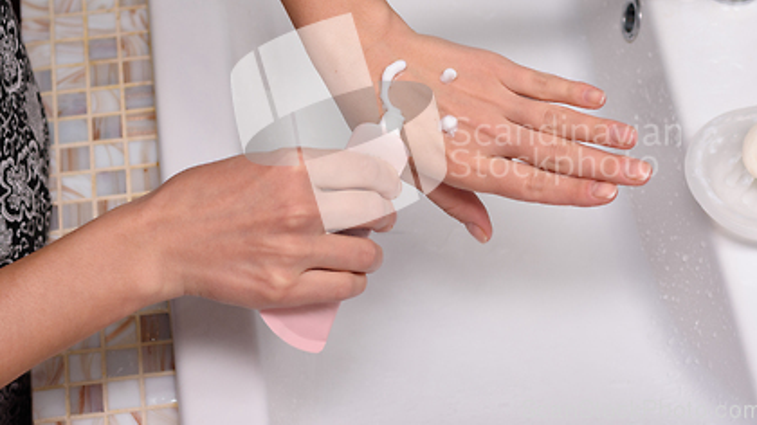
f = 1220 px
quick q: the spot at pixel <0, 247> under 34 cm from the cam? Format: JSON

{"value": false}

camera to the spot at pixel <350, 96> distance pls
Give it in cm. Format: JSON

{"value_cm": 76.4}

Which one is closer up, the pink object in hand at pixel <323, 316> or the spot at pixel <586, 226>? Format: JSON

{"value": "pink object in hand at pixel <323, 316>"}

